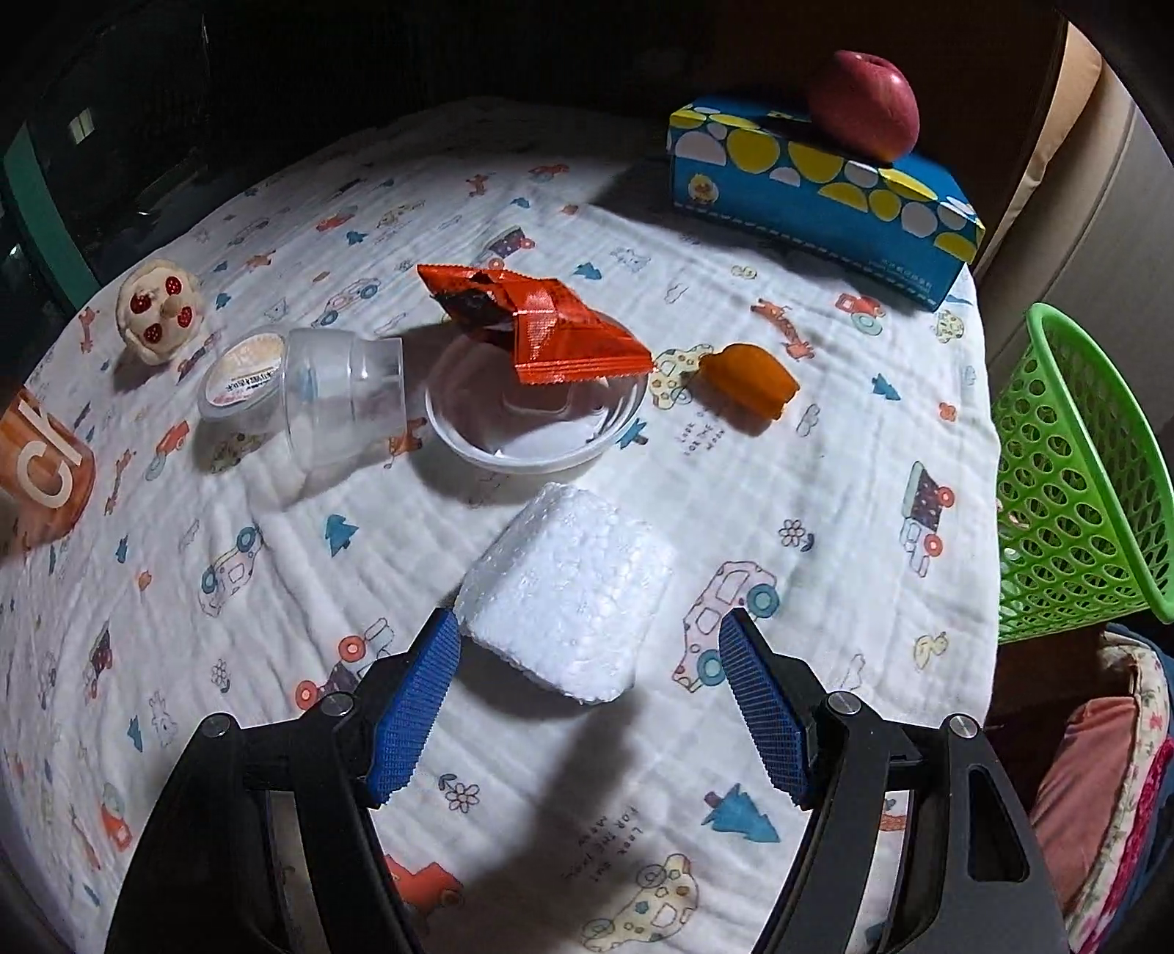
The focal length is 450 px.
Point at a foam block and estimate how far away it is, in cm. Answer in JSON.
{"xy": [564, 597], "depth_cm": 12.5}
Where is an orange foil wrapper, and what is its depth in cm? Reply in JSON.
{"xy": [556, 336], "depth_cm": 15.2}
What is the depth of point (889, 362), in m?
0.207
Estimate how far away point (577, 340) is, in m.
0.157
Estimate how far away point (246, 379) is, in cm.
17.2
